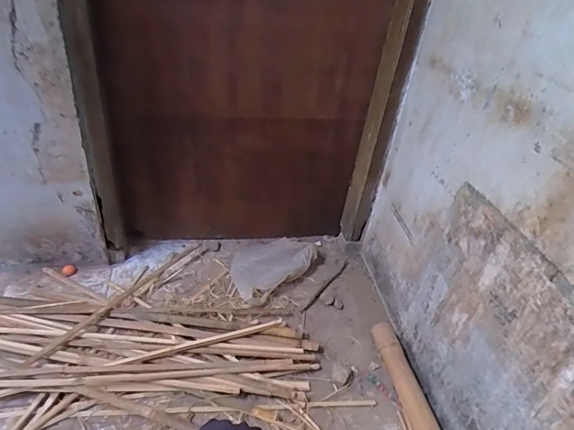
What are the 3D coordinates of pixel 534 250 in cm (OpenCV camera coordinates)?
(46.4, 6.6, 76.8)

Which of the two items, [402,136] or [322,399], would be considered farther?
[402,136]

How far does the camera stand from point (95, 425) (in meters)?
1.014

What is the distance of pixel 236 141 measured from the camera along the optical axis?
142.3 centimetres

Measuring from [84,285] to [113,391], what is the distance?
0.471 m

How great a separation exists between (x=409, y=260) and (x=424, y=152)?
33.3 cm

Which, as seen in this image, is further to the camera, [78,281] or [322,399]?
[78,281]

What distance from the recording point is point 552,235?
728 mm

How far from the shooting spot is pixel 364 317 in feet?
4.571

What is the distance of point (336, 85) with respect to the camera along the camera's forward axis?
4.392 ft

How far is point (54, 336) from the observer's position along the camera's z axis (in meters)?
1.201

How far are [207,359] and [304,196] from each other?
72.5 cm

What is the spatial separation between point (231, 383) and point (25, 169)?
34.96 inches

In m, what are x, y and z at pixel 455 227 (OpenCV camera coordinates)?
(0.418, 0.031, 1.016)

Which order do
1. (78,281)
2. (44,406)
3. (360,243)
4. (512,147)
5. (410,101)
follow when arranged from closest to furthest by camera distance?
(512,147) → (44,406) → (410,101) → (78,281) → (360,243)

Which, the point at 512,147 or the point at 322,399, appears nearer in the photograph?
the point at 512,147

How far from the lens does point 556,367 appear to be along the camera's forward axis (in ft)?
2.381

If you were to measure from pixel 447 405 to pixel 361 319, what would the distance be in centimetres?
39.2

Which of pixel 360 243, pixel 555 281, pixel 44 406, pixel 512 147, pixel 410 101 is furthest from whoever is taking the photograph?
pixel 360 243

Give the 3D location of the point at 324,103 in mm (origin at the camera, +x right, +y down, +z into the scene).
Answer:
(127, -375, 1376)

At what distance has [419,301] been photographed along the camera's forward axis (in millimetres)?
1191

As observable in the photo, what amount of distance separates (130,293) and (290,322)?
1.762ft

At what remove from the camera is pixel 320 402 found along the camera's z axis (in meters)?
1.108
